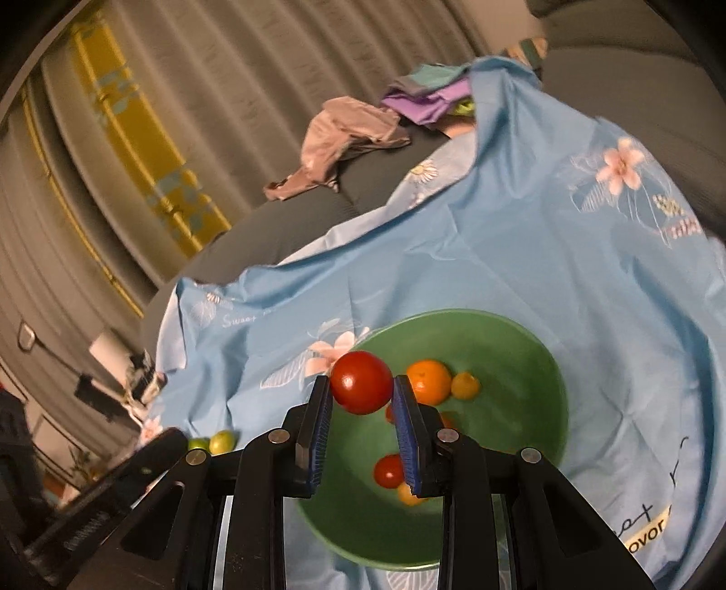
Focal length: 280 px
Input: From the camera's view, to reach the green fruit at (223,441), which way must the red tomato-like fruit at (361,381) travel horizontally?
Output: left
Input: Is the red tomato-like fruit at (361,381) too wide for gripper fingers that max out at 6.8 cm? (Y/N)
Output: N
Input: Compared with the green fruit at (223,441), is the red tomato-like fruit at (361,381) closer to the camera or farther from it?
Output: closer
